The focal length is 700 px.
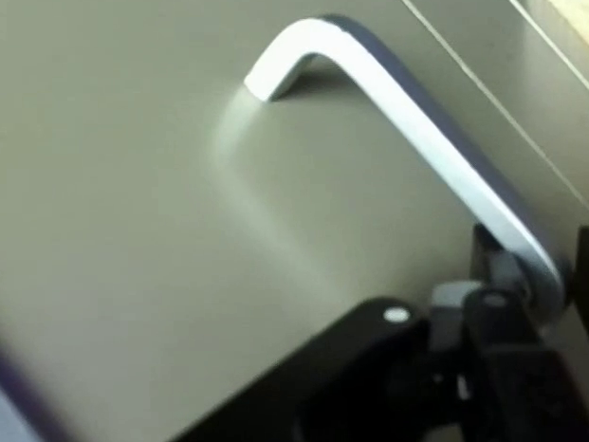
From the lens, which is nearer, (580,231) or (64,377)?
(64,377)

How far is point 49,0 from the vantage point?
0.526ft

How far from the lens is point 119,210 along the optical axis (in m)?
0.140

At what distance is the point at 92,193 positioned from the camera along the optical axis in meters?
0.139

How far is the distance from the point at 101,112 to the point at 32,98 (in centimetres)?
1.3

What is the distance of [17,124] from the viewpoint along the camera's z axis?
0.140 metres

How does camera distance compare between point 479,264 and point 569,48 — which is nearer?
point 479,264

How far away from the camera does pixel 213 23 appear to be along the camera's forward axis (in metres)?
0.184

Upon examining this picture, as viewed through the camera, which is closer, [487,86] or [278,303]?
[278,303]

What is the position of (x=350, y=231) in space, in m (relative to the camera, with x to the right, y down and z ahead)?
(0.014, 0.003, 0.166)

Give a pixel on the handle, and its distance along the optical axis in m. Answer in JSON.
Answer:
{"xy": [431, 140], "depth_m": 0.153}

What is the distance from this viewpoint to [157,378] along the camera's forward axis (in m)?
0.125

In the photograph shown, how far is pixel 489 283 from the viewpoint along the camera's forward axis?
14.0 centimetres

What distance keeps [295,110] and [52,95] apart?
2.30 inches

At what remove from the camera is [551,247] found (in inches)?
5.74

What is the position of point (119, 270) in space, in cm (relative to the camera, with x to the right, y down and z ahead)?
(-3.1, 0.9, 13.3)

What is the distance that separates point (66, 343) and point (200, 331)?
0.075 ft

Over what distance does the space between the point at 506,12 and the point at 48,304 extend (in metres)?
0.248
